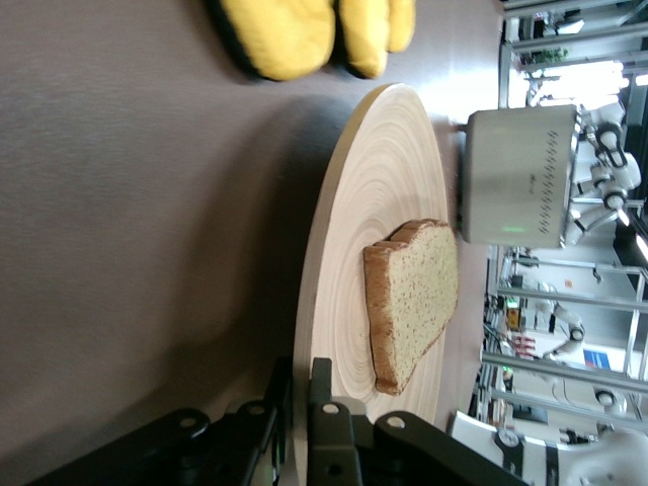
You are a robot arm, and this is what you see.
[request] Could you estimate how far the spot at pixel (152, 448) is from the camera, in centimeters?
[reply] Seen from the camera, the spot at pixel (152, 448) lies at a depth of 9.9 centimeters.
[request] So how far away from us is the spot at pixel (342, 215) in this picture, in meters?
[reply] In camera coordinates, the spot at pixel (342, 215) has a depth of 0.213 meters.
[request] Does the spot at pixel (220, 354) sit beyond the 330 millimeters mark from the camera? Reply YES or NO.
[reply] NO.
